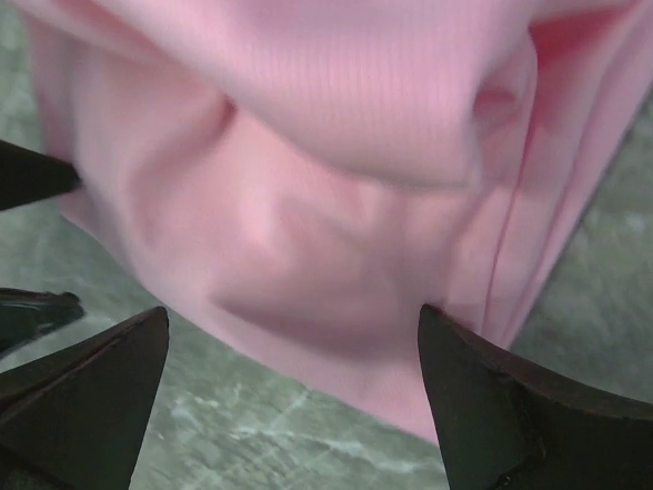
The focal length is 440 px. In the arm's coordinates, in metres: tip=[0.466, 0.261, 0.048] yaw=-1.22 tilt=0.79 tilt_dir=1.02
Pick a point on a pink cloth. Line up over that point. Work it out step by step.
Pink cloth: pixel (305, 169)
Where the gripper would land: (308, 308)
Gap right in the image ≈ 0.001 m
Gap up in the image ≈ 0.049 m
Image right, in the arm's axes = (cos(yaw), sin(yaw)) = (cos(-1.22), sin(-1.22)) = (0.344, -0.939)
Image up, in the arm's axes = (-sin(yaw), cos(yaw)) = (0.939, 0.344)
Move = gap right × image right + gap up × image up = 0.001 × (0.344, -0.939) + 0.049 × (0.939, 0.344) = (0.046, 0.016) m
Target = tip + move = (0.466, 0.261) + (0.046, 0.016) = (0.512, 0.277) m
Distance to move = √(0.046² + 0.016²) = 0.049 m
Lined up before moving (within 0.02 m)? 0.049 ≥ 0.02, so no
